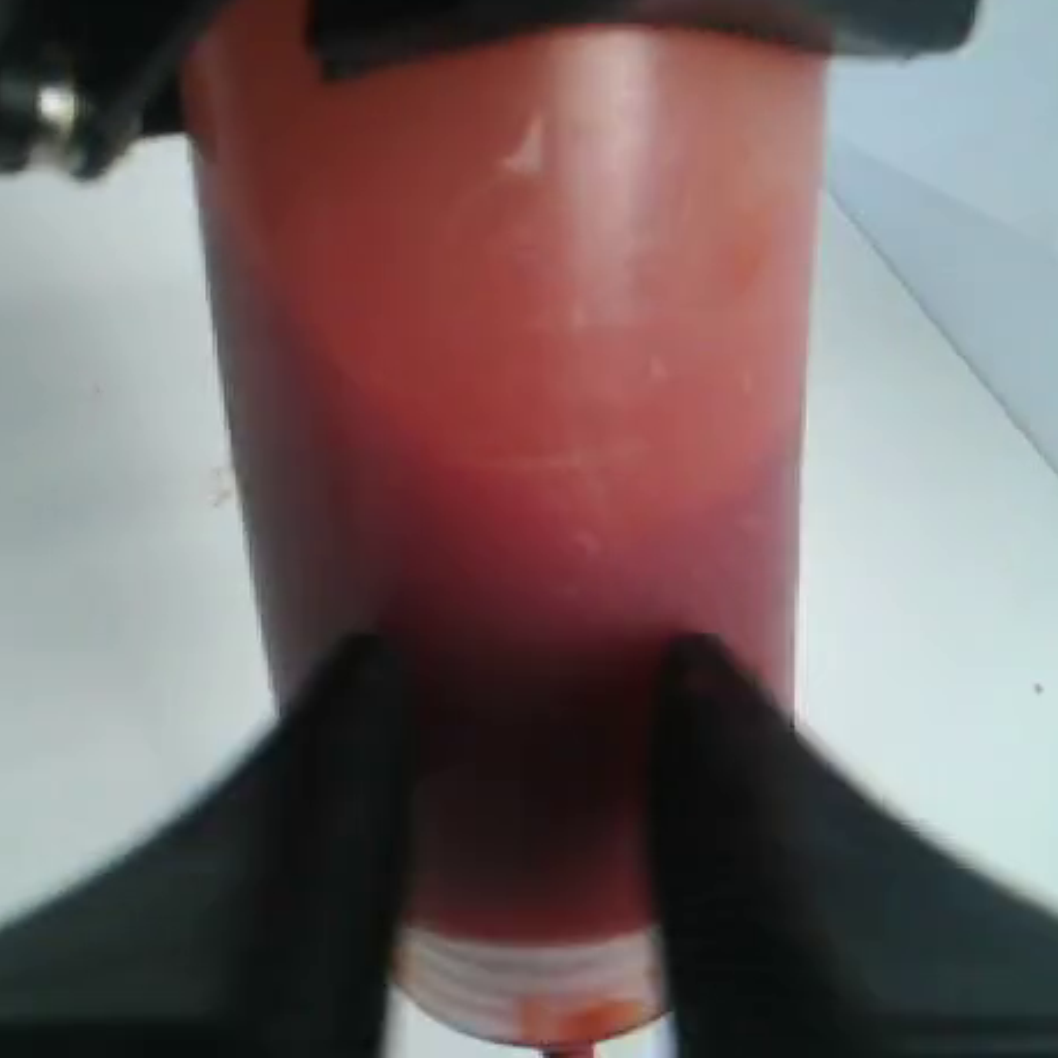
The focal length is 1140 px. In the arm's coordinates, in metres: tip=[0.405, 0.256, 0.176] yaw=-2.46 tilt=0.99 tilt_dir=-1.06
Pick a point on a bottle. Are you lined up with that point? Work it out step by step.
Bottle: at (513, 366)
Going straight down, the gripper lands at: (525, 777)
Offset right in the picture ≈ -0.014 m
Offset up in the picture ≈ 0.021 m
Picture right, in the arm's axes = (cos(yaw), sin(yaw)) = (cos(-2.46), sin(-2.46)) = (-0.777, -0.630)
Picture up, in the arm's axes = (-sin(yaw), cos(yaw)) = (0.630, -0.777)
Move = offset right × picture right + offset up × picture up = -0.014 × (-0.777, -0.630) + 0.021 × (0.630, -0.777) = (0.024, -0.007) m
New position = tip + move = (0.405, 0.256) + (0.024, -0.007) = (0.429, 0.249) m
Distance to move = √(0.024² + (-0.007)²) = 0.025 m
Lined up (within 0.02 m)? 0.025 ≥ 0.02, so no
